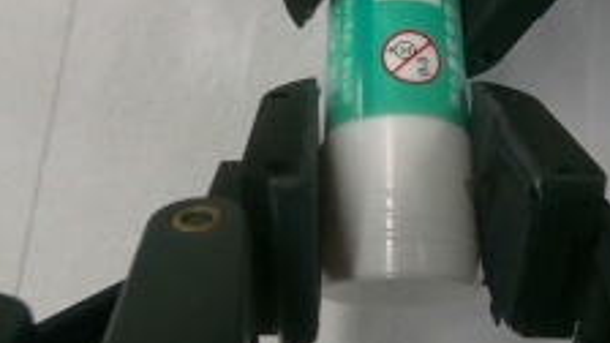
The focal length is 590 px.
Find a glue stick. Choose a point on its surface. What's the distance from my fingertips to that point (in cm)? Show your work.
Where the fingertips would meet: pixel (380, 162), depth ≈ 10.8 cm
Glue stick: pixel (398, 249), depth ≈ 7.9 cm
Forward = object depth − fingertip depth = 7.9 − 10.8 = -2.9 cm
Right of the fingertips ≈ 0.1 cm
Down from the fingertips ≈ 1.3 cm
Distance = √(forward² + right² + down²) = √((-2.9)² + 0.1² + 1.3²) = 3.2 cm
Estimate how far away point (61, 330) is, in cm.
6.8
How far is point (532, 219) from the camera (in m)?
0.072
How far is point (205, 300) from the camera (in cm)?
6.1
